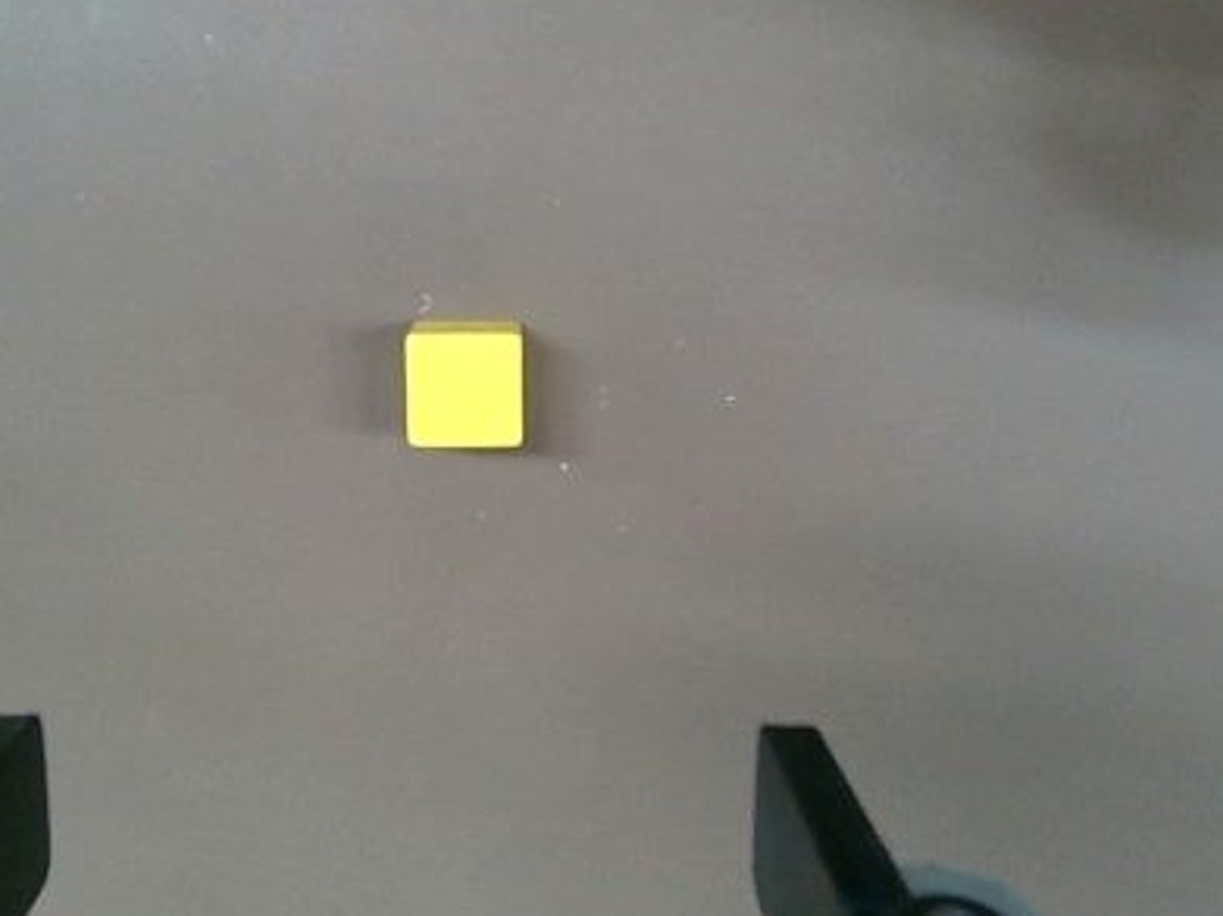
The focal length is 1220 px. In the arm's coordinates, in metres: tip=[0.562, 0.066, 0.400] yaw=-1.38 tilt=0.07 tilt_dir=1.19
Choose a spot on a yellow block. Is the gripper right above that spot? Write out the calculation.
Yellow block: at (467, 364)
Going straight down, the gripper lands at: (506, 388)
Gap right in the picture ≈ -0.016 m
Gap up in the picture ≈ 0.010 m
Picture right, in the arm's axes = (cos(yaw), sin(yaw)) = (cos(-1.38), sin(-1.38)) = (0.190, -0.982)
Picture up, in the arm's axes = (-sin(yaw), cos(yaw)) = (0.982, 0.190)
Move = gap right × picture right + gap up × picture up = -0.016 × (0.190, -0.982) + 0.010 × (0.982, 0.190) = (0.007, 0.018) m
New position = tip + move = (0.562, 0.066) + (0.007, 0.018) = (0.569, 0.084) m
Distance to move = √(0.007² + 0.018²) = 0.019 m
Lined up (within 0.02 m)? 0.019 < 0.02, so yes
